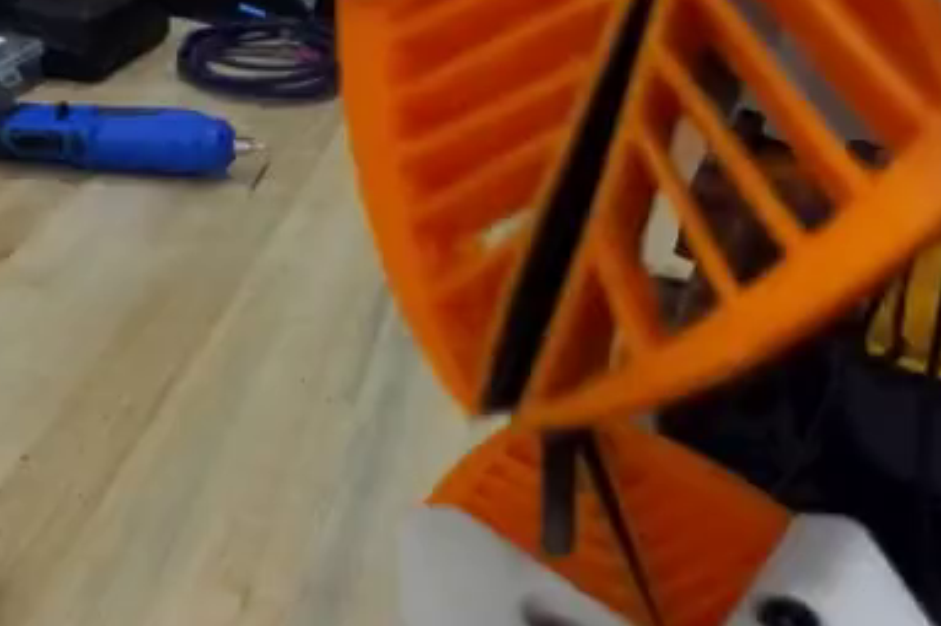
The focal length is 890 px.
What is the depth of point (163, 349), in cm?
47.3
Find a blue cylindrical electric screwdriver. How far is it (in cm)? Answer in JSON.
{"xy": [79, 133], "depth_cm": 60.3}
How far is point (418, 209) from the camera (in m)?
0.133
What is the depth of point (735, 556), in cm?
13.9
